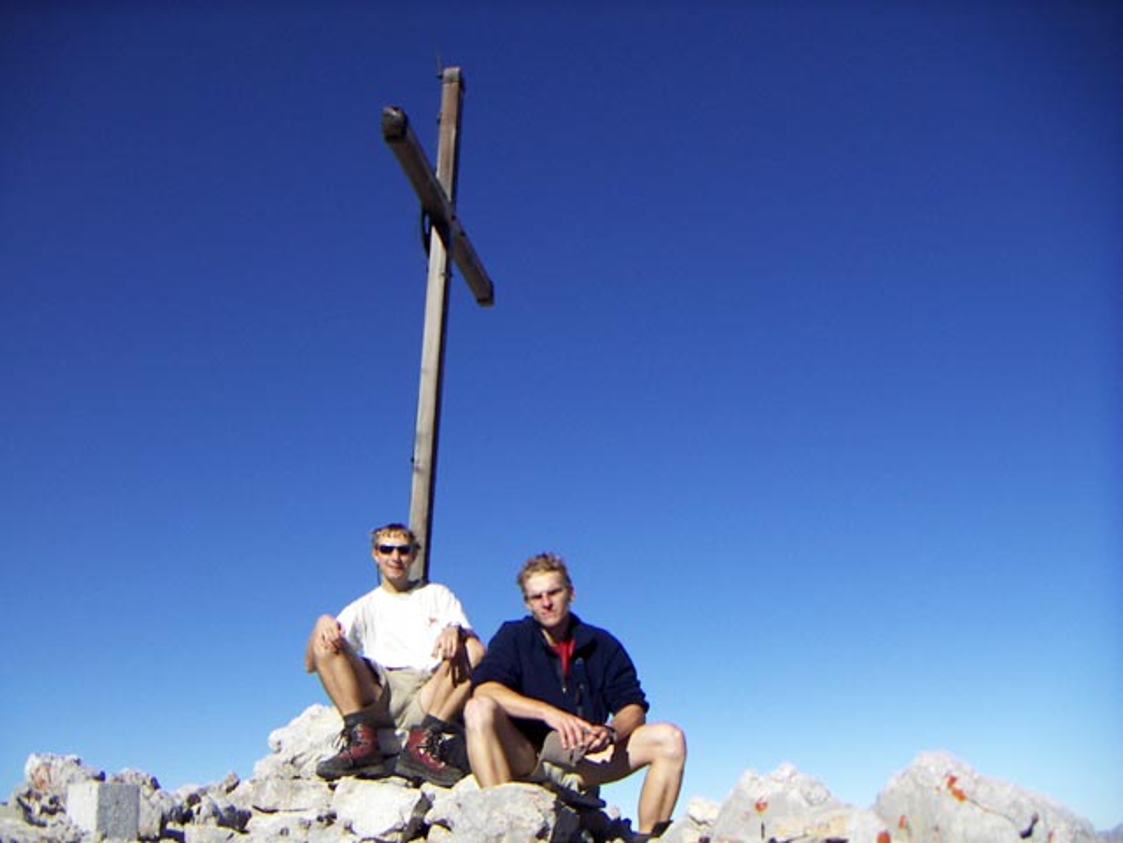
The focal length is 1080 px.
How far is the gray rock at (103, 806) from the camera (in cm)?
494.9
